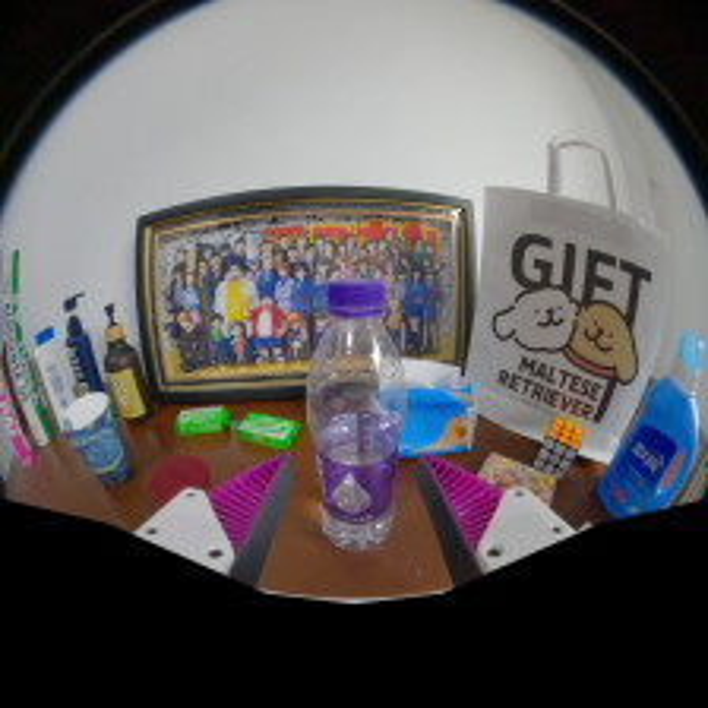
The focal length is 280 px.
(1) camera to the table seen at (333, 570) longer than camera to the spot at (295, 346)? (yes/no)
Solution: no
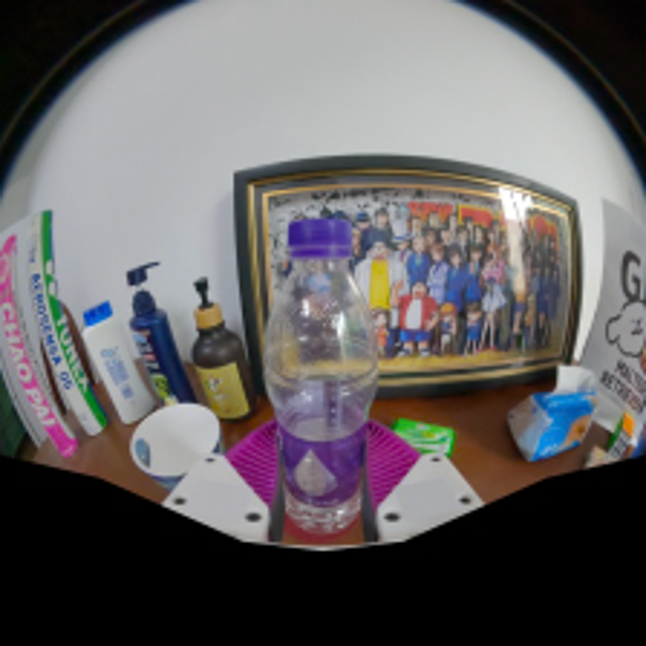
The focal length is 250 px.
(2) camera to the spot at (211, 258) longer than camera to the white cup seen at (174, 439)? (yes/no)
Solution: yes
